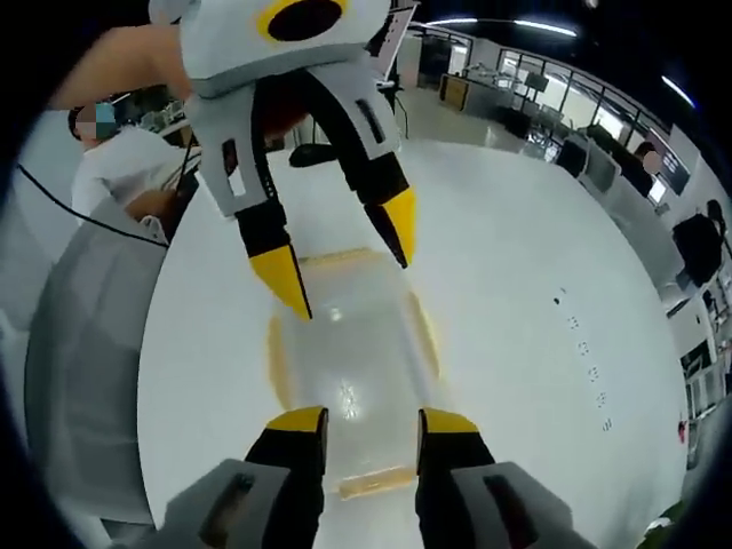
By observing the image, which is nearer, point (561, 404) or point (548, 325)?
point (561, 404)

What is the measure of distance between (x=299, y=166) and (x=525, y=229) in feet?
1.477

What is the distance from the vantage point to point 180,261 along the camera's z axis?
29.1 cm

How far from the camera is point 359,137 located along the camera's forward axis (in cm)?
10.4

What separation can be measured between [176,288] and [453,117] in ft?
13.238

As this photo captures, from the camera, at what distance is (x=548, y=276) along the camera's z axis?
0.981ft

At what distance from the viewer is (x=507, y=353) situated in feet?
0.766

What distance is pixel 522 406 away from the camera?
0.656 feet

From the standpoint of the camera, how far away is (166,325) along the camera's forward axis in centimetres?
23.4

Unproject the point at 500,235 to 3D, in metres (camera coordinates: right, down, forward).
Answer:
(0.213, -0.094, 0.338)

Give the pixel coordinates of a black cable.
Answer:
(84, 214)

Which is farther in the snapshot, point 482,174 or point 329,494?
point 482,174

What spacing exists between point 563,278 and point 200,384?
525 mm

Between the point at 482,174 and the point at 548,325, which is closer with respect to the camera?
the point at 548,325

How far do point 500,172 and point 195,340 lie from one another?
68.0 centimetres

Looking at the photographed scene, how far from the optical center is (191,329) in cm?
23.4

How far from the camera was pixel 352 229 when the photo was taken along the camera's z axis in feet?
1.067

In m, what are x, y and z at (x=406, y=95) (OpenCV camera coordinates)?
(0.716, -3.674, 3.309)
